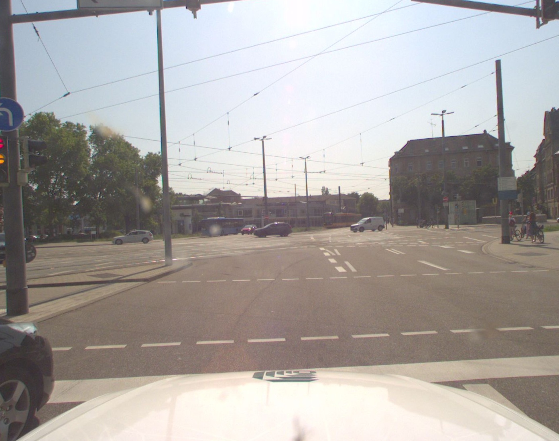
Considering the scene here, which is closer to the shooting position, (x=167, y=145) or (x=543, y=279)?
(x=543, y=279)

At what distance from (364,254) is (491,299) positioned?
36.0ft

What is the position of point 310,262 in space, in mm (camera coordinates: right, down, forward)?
(1198, 1645, 15375)

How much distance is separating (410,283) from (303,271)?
12.5 feet

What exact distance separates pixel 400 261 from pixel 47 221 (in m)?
71.9

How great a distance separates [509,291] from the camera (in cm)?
840

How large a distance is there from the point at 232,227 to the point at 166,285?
57.1 meters

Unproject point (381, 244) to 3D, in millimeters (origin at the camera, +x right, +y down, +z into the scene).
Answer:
(6359, 1478, 24358)

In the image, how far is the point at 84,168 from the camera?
6107 cm

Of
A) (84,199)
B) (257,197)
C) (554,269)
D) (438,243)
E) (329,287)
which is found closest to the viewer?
(329,287)

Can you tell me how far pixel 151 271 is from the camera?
493 inches

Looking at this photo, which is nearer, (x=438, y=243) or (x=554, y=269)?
(x=554, y=269)

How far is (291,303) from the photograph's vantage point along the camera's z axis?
7.56m

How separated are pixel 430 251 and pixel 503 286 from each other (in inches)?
402

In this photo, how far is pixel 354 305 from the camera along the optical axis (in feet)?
23.7

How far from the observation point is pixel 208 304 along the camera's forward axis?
24.9 feet

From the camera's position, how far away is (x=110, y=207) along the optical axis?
65.0 metres

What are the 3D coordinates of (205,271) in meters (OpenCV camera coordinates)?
(-2.53, 1.71, 13.21)

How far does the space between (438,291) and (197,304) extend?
5.18 meters

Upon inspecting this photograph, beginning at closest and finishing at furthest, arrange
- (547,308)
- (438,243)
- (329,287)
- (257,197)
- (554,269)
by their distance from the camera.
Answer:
(547,308)
(329,287)
(554,269)
(438,243)
(257,197)

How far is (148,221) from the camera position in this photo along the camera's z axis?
78991 millimetres

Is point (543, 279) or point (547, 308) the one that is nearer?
point (547, 308)

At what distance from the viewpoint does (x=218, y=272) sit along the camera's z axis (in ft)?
42.4
